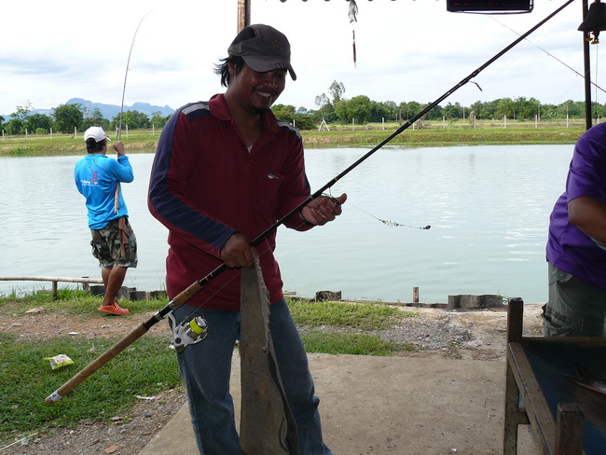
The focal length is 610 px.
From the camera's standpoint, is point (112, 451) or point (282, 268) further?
point (282, 268)

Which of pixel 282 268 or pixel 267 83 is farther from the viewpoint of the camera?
pixel 282 268

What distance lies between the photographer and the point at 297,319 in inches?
203

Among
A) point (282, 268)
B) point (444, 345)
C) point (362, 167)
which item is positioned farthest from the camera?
point (362, 167)

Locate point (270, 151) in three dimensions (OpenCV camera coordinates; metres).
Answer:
(-0.11, -0.27, 2.19)

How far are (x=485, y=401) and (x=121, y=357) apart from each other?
2.42 meters

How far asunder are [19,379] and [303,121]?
104 feet

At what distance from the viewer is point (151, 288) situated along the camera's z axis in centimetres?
827

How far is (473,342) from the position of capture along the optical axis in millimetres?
4379

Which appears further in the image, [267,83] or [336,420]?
[336,420]

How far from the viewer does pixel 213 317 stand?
2113 mm

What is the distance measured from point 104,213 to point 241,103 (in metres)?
3.61

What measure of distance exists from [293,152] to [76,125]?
1590 inches

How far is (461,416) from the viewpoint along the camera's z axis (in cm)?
293

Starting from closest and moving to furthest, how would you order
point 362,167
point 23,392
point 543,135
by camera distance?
point 23,392 < point 362,167 < point 543,135

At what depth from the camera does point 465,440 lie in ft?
8.87

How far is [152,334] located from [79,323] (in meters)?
0.88

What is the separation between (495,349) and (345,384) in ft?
4.62

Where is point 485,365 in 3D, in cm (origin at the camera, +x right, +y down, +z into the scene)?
(106, 80, 356)

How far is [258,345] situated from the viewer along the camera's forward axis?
2061 mm

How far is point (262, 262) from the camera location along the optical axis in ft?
7.35

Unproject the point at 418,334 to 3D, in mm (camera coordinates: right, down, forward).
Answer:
(871, 807, 4645)

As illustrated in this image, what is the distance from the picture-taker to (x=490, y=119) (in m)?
35.5
